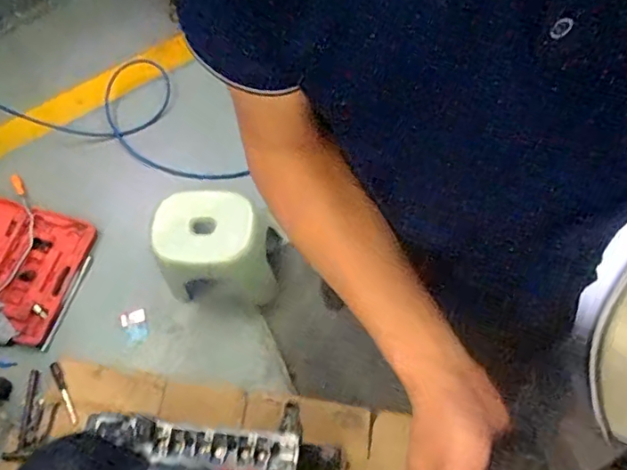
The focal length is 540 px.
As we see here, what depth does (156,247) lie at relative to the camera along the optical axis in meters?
1.401

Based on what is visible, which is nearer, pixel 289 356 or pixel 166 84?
pixel 289 356

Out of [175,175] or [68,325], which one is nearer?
[68,325]

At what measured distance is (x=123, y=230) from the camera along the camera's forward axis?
181.0 centimetres

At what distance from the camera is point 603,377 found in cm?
76.2

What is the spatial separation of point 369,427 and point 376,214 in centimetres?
111.2

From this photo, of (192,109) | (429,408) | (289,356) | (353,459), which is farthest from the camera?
(192,109)

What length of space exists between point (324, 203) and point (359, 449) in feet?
3.684

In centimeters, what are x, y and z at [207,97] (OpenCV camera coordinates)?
(-38.5, -49.8, 195.0)

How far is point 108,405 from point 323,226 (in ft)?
4.405

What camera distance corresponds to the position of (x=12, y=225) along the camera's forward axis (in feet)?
5.798

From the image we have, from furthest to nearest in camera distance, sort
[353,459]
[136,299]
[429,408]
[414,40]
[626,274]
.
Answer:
[136,299] → [353,459] → [626,274] → [414,40] → [429,408]

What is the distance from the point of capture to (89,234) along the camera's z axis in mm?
1766

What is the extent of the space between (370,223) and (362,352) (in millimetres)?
1160

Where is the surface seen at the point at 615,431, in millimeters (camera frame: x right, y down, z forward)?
(401, 260, 714)

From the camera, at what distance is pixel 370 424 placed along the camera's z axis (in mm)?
1437

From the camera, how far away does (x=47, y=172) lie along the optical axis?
6.091 feet

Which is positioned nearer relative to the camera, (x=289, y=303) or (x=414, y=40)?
(x=414, y=40)

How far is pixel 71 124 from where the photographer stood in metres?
1.907

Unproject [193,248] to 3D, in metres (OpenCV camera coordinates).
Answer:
(-0.317, 0.037, 1.426)

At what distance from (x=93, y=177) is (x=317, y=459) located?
47.82 inches

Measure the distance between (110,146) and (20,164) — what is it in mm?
315

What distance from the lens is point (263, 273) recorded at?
1.636m
